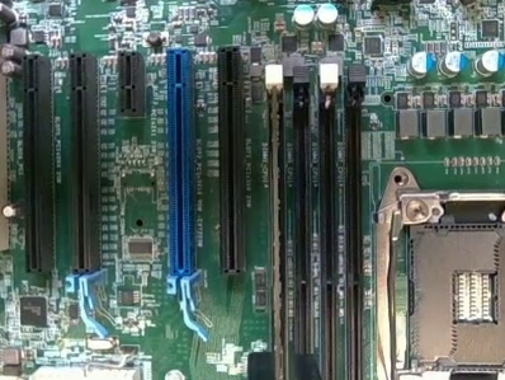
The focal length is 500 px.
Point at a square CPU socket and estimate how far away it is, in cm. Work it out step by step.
Location: (475, 294)
Edges: (475, 225), (475, 369)
Size in pixels = 369 − 225 = 144 px
Actual size ≈ 5.7 cm
Depth = focal length × actual size / size in pixels = 500 × 5.7 / 144 = 19.8 cm
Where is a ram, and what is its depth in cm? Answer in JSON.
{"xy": [279, 251], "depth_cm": 20.3}
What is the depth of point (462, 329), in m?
0.20
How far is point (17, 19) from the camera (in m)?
0.21
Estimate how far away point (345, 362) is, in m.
0.20
